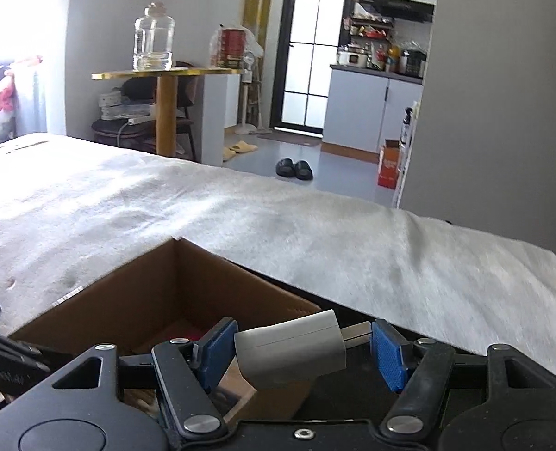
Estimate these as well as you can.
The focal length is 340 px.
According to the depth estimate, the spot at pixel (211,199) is 68.7 cm from the camera.
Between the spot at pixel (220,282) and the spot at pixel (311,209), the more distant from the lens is the spot at pixel (311,209).
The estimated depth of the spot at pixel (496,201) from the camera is 139.1 cm.
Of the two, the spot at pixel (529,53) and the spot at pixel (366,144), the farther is the spot at pixel (366,144).
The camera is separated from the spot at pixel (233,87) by 302.5 cm.
